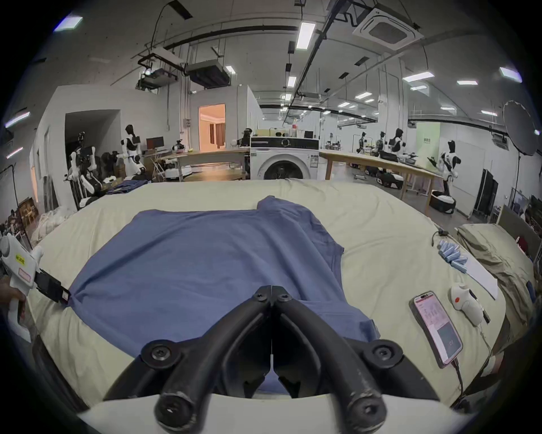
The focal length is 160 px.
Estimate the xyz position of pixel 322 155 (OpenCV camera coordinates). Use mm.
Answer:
(446, -529, 1279)

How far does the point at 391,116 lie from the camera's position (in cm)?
412.3

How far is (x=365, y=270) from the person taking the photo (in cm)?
28.9

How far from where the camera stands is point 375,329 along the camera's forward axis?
139mm

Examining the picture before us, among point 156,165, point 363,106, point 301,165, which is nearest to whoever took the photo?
point 301,165

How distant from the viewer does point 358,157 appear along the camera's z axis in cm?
121.4

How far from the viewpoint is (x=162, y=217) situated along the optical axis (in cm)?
46.3

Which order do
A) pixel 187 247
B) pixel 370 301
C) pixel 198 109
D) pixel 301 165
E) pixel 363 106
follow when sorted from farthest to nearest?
pixel 363 106
pixel 198 109
pixel 301 165
pixel 187 247
pixel 370 301

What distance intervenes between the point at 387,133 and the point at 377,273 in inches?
265.08

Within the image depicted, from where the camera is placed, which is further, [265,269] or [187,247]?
[187,247]

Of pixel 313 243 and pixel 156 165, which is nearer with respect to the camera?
pixel 313 243

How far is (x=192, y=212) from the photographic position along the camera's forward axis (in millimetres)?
501

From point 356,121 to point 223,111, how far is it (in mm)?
5982

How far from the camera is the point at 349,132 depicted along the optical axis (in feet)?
20.284

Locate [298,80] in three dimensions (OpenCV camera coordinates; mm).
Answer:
(1259, -6142, 5477)

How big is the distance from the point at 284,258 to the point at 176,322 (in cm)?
22.4

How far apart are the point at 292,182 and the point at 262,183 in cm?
16.5

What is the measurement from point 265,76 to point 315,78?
2527 millimetres

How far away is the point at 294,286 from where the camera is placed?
0.253 m

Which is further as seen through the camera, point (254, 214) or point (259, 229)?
point (254, 214)

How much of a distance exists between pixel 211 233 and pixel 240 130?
6176 millimetres

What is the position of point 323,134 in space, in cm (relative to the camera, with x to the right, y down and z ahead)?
(248.9, -389.6, 664.2)

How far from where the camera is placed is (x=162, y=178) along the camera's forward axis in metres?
3.713
